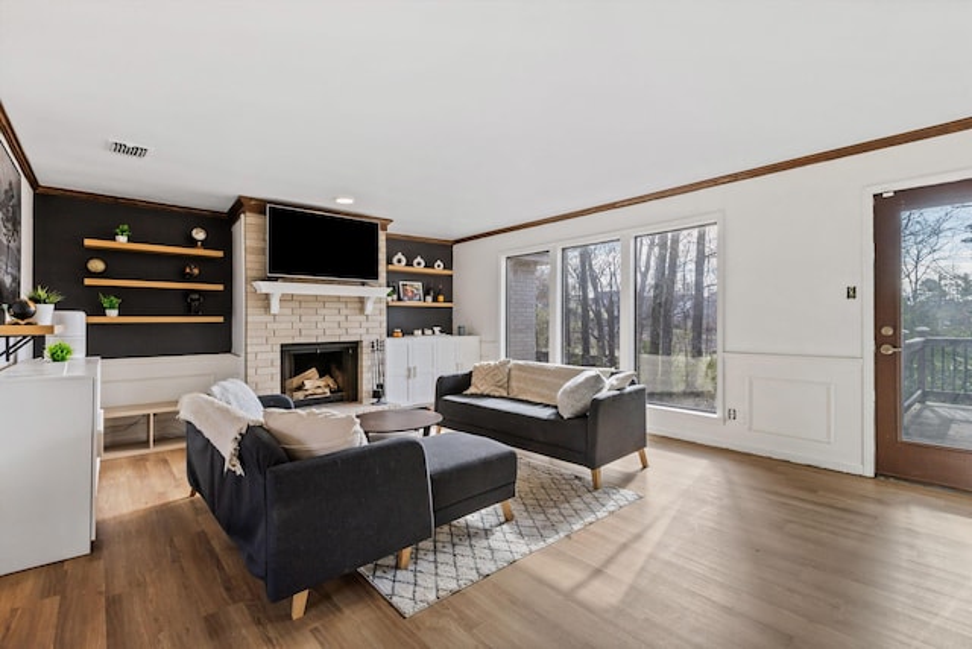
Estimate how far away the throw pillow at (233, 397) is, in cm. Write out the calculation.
Edge pixels: (210, 387), (263, 417)
True span ≈ 37.6 cm
Span in the image = √((263 − 210)² + (417 − 387)²) = 61 px
Focal length ≈ 470 px
Depth = focal length × true span ÷ span in the image = 470 × 37.6 ÷ 61 = 289.7 cm
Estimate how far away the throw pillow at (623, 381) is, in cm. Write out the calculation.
Edge pixels: (607, 383), (636, 378)
True span ≈ 22.4 cm
Span in the image = √((636 − 607)² + (383 − 378)²) = 29 px
Depth = focal length × true span ÷ span in the image = 470 × 22.4 ÷ 29 = 363.0 cm
